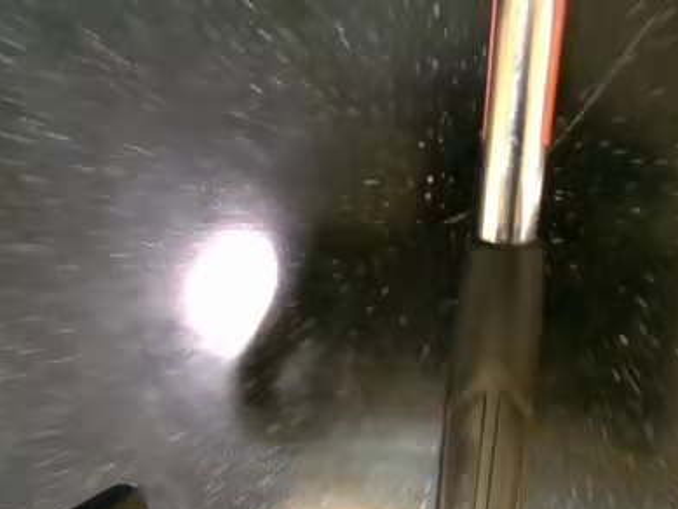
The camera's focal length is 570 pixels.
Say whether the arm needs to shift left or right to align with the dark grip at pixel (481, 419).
Right
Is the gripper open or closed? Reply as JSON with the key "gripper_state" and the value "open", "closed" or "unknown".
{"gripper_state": "unknown"}
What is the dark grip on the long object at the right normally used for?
Holding it by hand
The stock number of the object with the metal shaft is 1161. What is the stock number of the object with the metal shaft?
1161
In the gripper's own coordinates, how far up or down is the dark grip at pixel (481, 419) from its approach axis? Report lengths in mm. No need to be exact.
8 mm up
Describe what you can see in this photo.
A long object with a shiny metal shaft and a dark lower part runs up the right side of the view, with reddish edges near the top. Behind it is a dark, speckled surface with a bright white patch of light on the left. The picture is blurry, and a small black tip pokes in at the bottom left corner.
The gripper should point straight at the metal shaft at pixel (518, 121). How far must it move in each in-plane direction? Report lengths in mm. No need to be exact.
16 mm right, 58 mm up
